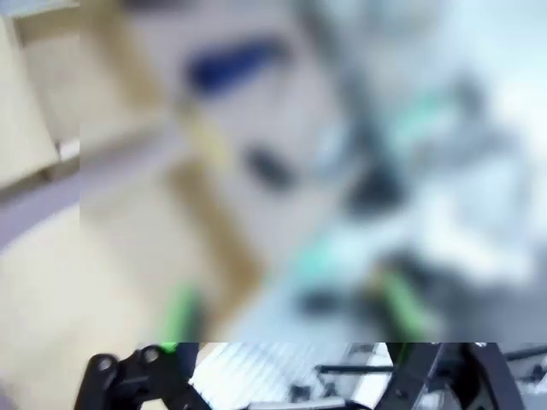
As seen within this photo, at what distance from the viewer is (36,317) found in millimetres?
230

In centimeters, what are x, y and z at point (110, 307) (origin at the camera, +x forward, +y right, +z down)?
(29.1, -17.5, 10.5)

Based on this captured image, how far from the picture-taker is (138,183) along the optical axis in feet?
1.178

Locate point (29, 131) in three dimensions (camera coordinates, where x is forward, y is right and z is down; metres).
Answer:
(0.254, -0.264, -0.084)

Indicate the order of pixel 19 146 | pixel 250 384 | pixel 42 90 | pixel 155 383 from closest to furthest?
pixel 155 383 < pixel 19 146 < pixel 42 90 < pixel 250 384

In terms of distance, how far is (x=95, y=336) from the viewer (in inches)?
10.54

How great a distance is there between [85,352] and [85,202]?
16.0 cm

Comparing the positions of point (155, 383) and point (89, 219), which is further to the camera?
point (89, 219)

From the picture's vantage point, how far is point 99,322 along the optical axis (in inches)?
10.88

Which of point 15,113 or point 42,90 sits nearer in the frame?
point 15,113

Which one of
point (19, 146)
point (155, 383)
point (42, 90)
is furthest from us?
point (42, 90)

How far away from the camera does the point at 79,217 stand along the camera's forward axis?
0.287m

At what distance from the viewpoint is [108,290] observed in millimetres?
293

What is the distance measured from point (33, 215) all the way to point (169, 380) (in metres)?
0.362

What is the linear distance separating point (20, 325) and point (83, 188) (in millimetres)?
214

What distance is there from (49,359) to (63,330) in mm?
36

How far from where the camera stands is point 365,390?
83.7 cm

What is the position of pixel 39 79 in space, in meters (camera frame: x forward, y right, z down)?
(0.292, -0.300, -0.168)

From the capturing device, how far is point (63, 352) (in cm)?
23.8

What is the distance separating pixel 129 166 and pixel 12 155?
20.9cm

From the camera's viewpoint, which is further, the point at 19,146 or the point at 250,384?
the point at 250,384

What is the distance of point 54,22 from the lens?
30.8 cm

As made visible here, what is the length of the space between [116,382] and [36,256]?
0.248 metres
